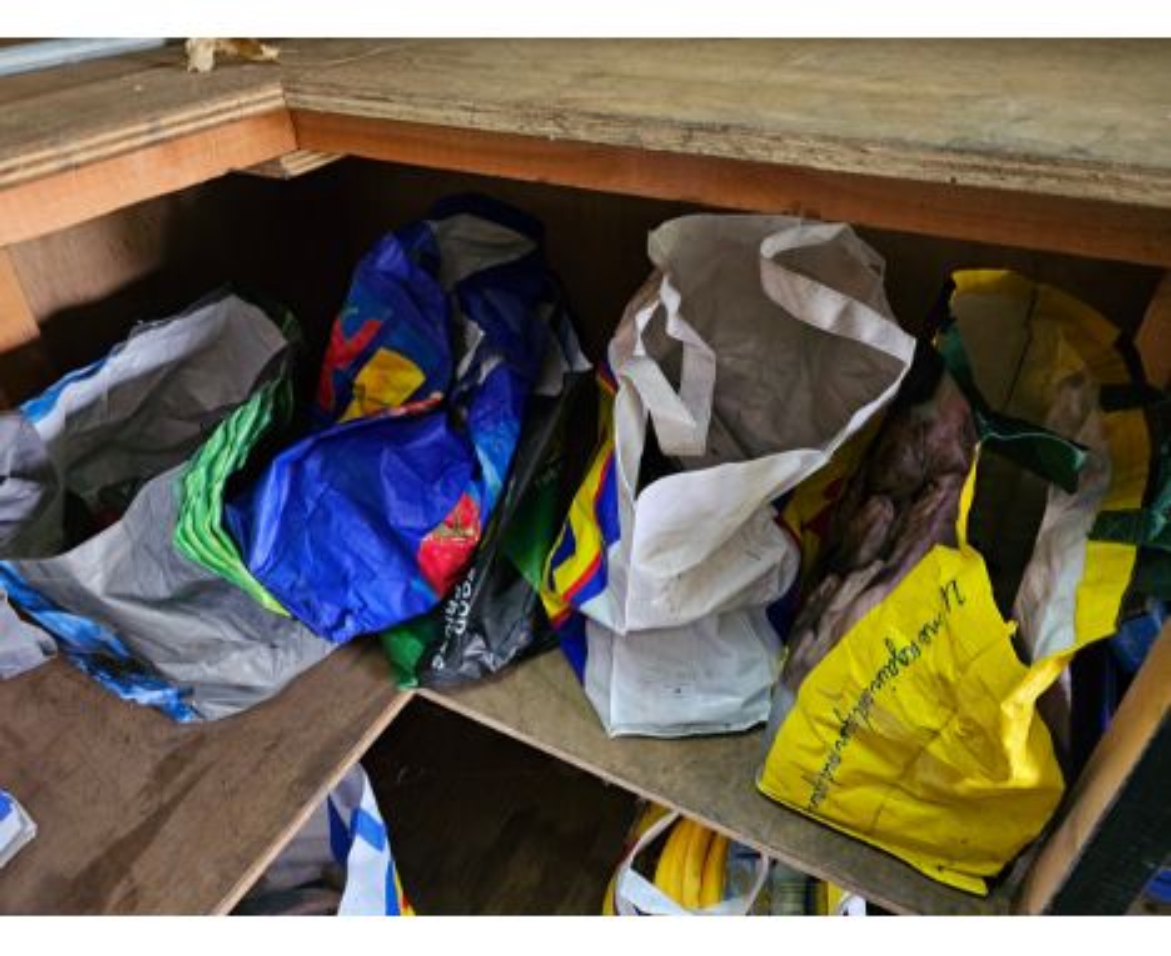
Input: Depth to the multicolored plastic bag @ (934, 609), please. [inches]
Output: 28.3in
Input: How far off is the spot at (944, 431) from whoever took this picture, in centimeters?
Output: 82.9cm
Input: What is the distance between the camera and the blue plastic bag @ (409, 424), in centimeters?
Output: 86.8cm
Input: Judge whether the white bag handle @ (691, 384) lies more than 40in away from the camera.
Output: nope
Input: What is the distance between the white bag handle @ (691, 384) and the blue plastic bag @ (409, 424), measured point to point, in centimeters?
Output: 24.2cm
